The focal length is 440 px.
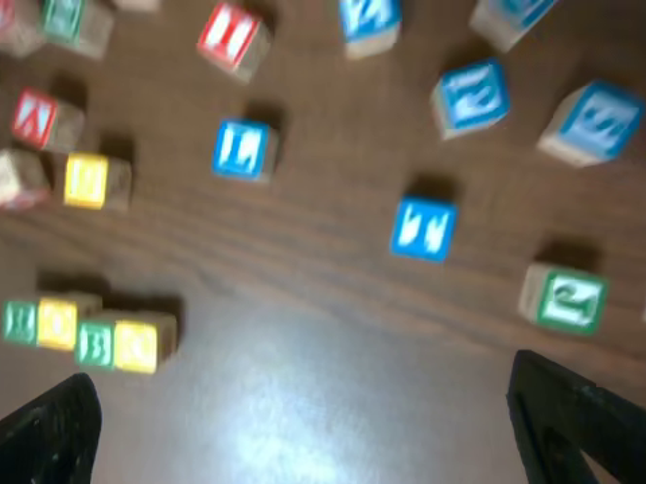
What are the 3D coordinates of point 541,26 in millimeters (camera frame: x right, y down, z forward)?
(126, -125, 260)

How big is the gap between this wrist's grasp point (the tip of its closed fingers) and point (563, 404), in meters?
0.052

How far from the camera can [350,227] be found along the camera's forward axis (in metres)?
0.285

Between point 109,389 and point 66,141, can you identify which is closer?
point 66,141

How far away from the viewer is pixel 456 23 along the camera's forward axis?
0.266m

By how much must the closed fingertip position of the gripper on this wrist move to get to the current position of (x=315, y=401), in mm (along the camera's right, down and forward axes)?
(2, 74, 204)

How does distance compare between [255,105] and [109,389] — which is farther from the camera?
[109,389]

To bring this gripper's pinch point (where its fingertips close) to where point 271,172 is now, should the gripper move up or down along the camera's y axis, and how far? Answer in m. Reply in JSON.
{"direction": "up", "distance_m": 0.080}

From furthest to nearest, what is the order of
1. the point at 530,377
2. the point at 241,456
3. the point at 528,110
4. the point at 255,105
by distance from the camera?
1. the point at 241,456
2. the point at 255,105
3. the point at 528,110
4. the point at 530,377

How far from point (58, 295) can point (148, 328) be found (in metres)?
0.097

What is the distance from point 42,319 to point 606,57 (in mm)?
389

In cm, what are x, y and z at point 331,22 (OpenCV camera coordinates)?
(0.5, -13.9, 27.5)

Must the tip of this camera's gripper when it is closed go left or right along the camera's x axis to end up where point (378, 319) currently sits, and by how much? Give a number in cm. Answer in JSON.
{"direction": "right", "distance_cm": 4.3}

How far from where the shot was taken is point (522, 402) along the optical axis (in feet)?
0.294

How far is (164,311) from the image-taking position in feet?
1.010

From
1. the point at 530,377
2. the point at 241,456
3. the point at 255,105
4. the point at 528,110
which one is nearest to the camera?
the point at 530,377

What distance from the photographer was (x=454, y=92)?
9.43 inches

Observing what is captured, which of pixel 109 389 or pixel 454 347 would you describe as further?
pixel 109 389

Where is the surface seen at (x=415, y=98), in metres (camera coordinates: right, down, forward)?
(0.056, -0.088, 0.273)

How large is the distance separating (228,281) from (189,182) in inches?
2.92

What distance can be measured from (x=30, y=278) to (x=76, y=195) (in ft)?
0.320

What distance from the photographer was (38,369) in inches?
12.86

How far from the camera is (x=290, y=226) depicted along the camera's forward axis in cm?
29.0

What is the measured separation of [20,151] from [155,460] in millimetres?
255

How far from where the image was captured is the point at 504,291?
0.904ft

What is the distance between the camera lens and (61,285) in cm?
31.7

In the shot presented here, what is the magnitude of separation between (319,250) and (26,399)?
0.268 meters
